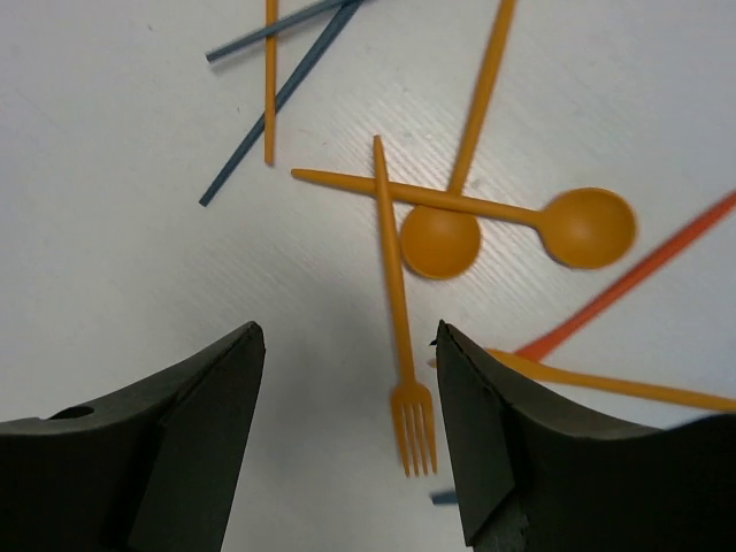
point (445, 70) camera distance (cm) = 23
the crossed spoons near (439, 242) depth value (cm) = 23
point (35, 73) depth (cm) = 24
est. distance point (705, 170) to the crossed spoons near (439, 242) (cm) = 15
